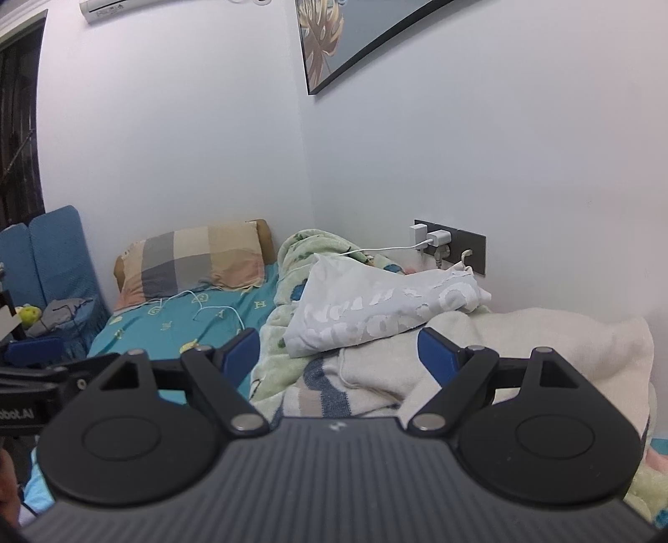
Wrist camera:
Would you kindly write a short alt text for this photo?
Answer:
A robot gripper in front of a bed piled with blankets and pillows in a white-walled room.
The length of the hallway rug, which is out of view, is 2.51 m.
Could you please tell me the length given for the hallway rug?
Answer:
The hallway rug is given as 2.51 m long.
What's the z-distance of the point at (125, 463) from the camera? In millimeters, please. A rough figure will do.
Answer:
36 millimeters.
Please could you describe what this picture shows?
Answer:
A black gripper with blue pads faces a bedroom with a teal-sheeted bed, a checked pillow, heaped blankets, a blue chair and chargers plugged into a wall panel.
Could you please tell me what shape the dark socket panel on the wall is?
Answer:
Rectangular, wider than tall
